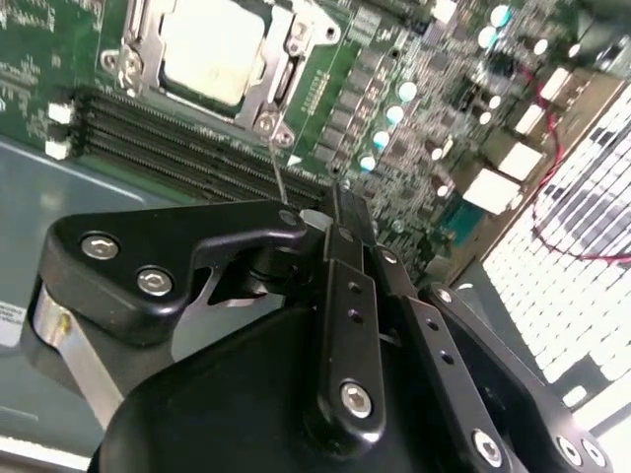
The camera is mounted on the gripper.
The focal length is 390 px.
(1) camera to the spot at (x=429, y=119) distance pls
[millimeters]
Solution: The depth is 202 millimeters.
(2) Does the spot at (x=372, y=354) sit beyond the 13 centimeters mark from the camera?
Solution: no
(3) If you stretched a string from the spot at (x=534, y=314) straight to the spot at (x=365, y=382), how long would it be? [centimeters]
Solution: My estimate is 12.2 centimeters.
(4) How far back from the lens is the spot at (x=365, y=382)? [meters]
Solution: I'd say 0.066 meters.
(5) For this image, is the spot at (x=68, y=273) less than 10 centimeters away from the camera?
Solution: yes
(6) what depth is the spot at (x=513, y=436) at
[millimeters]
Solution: Approximately 85 millimeters.
